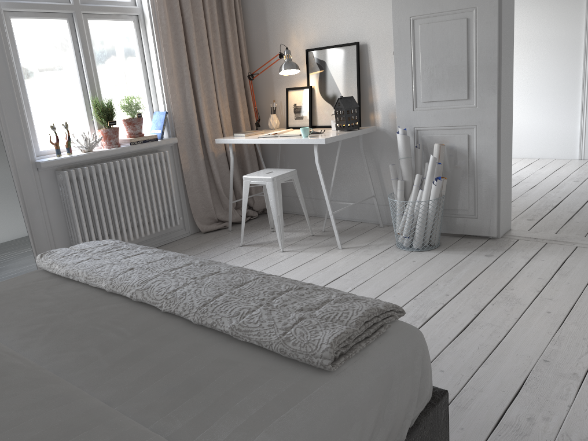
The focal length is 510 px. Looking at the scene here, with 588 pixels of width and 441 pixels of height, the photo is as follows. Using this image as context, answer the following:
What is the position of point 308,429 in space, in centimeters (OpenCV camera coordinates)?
(3, 40, 99)

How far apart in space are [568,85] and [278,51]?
136 inches

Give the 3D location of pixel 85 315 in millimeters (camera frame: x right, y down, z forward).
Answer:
(-611, 278, 1509)

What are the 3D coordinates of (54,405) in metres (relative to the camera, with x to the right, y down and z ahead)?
(-0.47, 0.37, 1.02)

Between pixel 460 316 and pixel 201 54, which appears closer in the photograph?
pixel 460 316

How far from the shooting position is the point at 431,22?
329 centimetres

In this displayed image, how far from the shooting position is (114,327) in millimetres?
1410

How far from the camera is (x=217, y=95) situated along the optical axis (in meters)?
4.24

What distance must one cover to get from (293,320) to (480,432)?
865 millimetres

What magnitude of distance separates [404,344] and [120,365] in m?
0.69

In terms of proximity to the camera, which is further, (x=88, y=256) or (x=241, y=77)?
(x=241, y=77)

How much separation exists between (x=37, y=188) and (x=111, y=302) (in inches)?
83.2

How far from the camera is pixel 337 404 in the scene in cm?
106

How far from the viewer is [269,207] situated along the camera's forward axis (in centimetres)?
410

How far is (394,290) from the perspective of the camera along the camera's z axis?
9.28ft

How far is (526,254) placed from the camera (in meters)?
3.16

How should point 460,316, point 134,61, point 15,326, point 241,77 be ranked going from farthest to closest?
point 241,77 → point 134,61 → point 460,316 → point 15,326

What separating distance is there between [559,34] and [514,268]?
3.85m

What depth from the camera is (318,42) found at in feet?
13.2

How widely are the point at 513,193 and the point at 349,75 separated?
1920 mm

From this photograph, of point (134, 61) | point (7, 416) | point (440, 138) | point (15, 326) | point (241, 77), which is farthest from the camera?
point (241, 77)

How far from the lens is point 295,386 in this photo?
1.10 m

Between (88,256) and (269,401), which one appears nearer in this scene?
(269,401)
